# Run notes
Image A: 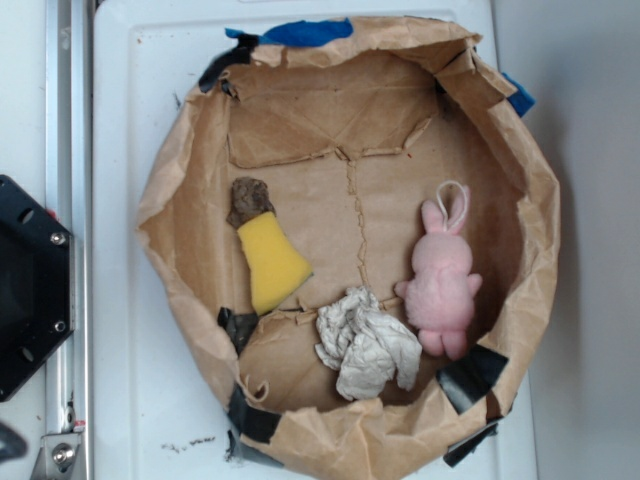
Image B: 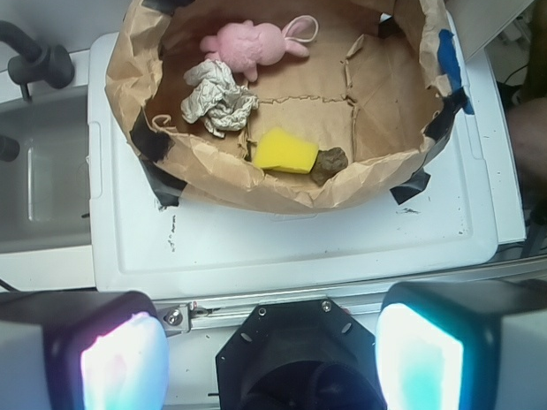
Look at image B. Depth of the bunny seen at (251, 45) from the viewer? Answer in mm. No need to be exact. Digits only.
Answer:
271
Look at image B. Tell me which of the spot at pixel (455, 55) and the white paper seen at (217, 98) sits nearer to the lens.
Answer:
spot at pixel (455, 55)
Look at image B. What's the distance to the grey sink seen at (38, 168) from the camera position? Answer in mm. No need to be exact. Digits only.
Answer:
387
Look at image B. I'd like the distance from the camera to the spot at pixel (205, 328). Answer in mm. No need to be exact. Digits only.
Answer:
294
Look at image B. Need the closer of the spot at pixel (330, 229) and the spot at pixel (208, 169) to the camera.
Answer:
spot at pixel (208, 169)
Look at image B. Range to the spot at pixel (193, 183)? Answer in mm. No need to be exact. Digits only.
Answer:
190
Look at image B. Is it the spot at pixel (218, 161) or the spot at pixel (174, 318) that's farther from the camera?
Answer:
spot at pixel (174, 318)
